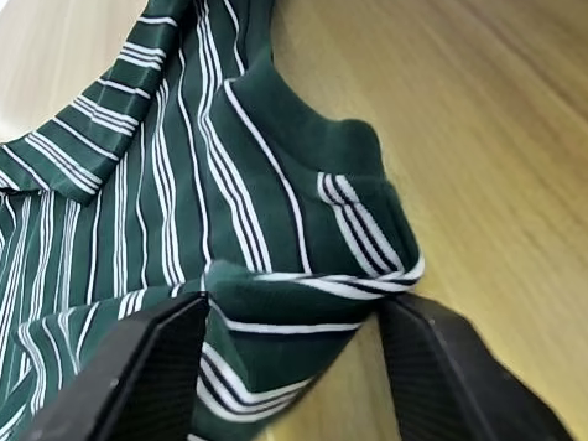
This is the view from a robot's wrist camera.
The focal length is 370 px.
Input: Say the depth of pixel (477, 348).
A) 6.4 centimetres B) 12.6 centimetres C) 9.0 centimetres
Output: A) 6.4 centimetres
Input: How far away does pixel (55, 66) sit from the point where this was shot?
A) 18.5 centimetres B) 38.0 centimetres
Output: B) 38.0 centimetres
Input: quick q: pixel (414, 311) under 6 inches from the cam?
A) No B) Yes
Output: B) Yes
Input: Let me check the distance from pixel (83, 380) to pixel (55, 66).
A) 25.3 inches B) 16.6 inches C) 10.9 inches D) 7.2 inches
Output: B) 16.6 inches
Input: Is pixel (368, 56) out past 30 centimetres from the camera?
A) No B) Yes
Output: A) No
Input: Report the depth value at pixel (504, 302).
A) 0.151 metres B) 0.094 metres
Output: B) 0.094 metres
